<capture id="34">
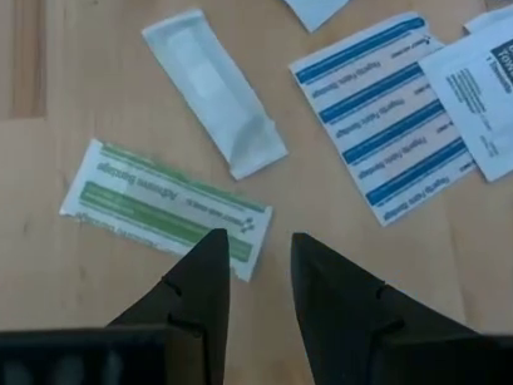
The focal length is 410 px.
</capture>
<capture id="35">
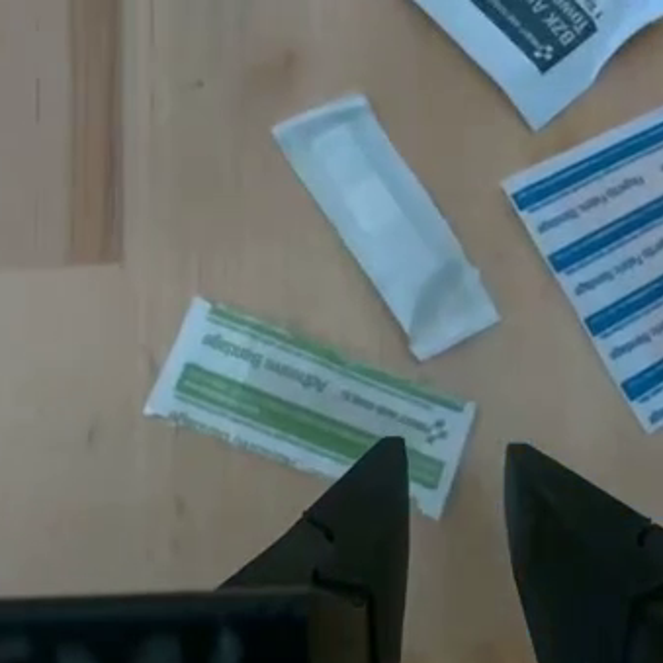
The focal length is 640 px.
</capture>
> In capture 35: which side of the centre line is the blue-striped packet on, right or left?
right
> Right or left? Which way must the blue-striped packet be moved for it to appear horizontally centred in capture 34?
left
